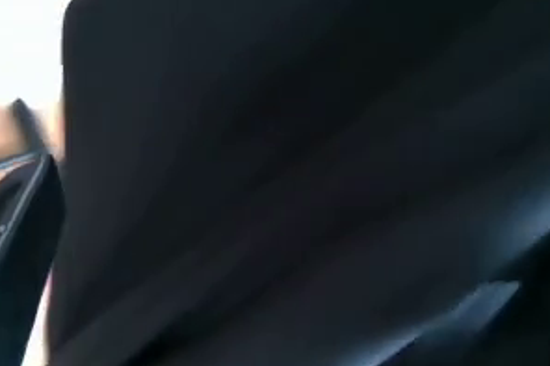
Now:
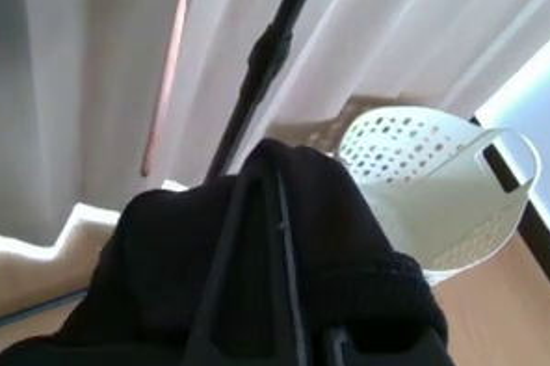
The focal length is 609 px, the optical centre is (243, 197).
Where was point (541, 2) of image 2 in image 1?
out of view
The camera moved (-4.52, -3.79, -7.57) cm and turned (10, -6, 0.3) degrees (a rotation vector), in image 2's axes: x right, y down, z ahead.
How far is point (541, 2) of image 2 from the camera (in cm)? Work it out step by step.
In image 1: out of view, so can't triangulate
Depth by eye ≈ 109.4 cm
